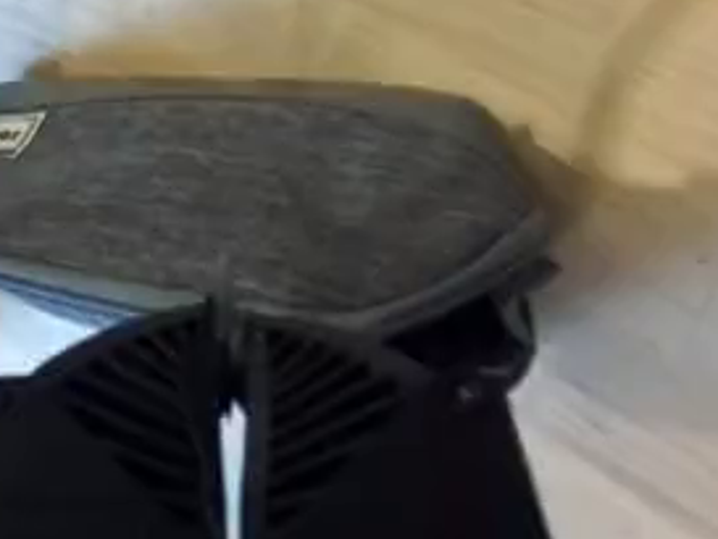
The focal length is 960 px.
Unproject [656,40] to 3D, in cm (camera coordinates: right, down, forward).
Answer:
(7.8, -6.1, 27.0)

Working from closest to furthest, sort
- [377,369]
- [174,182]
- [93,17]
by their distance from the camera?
[377,369], [174,182], [93,17]

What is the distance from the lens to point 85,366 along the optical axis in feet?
0.506

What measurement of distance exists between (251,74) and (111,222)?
0.095 m

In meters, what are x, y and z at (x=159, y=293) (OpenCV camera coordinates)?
(-0.047, 0.006, 0.221)

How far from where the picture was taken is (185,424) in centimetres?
14.8

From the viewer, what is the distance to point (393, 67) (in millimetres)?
302

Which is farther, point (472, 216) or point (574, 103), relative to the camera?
point (574, 103)

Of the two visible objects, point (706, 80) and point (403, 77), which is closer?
point (706, 80)

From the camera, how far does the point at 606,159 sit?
28.4cm

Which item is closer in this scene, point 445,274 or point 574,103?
point 445,274

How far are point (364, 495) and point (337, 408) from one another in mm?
20

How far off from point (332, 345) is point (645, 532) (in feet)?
0.616

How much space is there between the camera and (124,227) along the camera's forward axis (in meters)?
0.247

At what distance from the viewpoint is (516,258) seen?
241 mm

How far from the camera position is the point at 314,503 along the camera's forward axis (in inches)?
5.17

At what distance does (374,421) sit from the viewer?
146mm

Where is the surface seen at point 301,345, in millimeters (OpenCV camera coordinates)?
(-10, 13, 164)

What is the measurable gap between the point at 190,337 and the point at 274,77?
0.571 ft

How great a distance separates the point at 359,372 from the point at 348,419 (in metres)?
0.012

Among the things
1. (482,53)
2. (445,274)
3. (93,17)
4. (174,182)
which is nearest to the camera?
(445,274)

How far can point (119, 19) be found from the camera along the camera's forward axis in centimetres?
34.0

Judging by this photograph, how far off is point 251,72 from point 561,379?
0.141 meters
